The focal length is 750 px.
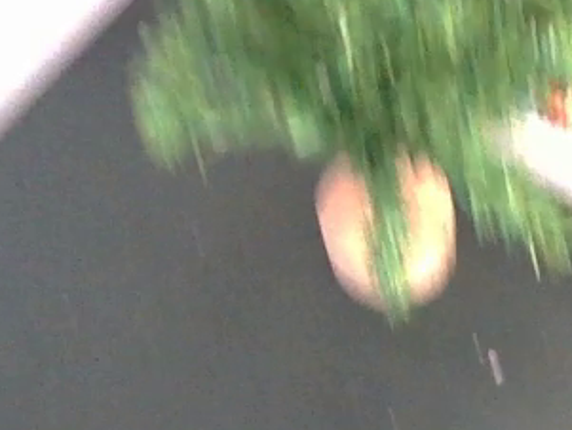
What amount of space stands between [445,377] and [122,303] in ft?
0.820

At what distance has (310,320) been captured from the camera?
54.6 cm

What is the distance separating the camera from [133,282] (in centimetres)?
59.2

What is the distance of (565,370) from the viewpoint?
48.8cm

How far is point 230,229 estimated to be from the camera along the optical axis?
601 millimetres

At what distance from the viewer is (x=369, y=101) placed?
33.2 centimetres

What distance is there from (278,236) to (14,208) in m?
0.225

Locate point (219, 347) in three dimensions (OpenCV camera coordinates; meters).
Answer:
(-0.047, 0.096, 0.549)

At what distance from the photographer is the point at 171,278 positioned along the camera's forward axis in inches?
23.13

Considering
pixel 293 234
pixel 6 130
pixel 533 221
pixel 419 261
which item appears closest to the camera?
pixel 533 221

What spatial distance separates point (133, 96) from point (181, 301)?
0.699 feet

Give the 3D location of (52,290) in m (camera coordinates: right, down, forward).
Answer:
(-0.178, 0.059, 0.603)

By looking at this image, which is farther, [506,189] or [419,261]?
[419,261]

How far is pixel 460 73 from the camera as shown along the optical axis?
0.304 m

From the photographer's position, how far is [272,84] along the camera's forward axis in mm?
352

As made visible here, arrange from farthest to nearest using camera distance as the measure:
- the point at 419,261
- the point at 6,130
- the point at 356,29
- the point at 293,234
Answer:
the point at 6,130 > the point at 293,234 > the point at 419,261 > the point at 356,29

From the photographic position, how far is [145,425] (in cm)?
52.9

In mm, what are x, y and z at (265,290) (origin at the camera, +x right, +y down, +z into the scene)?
(-15, 57, 567)

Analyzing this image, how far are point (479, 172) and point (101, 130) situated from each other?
0.449 meters

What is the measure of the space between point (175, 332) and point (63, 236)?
13.3 cm

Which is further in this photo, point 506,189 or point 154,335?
point 154,335

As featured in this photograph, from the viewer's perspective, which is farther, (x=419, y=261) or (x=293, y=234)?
(x=293, y=234)

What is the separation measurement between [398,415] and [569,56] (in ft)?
0.903
